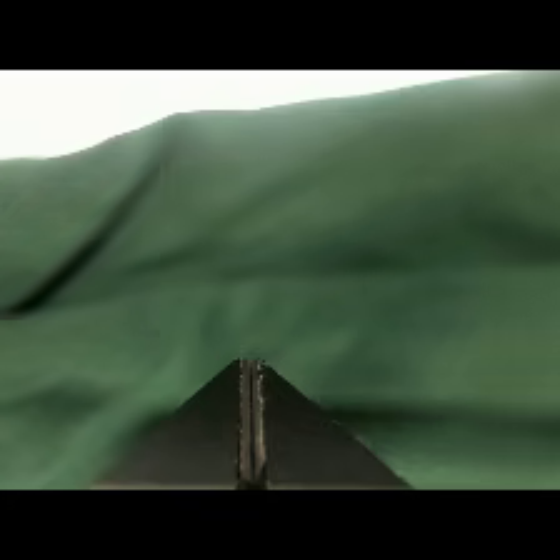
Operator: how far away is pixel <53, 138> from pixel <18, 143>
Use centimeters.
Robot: 1.2 centimeters.
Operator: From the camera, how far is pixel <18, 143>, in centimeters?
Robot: 20.2 centimeters.
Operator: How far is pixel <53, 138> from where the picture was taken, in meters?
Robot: 0.209 meters.
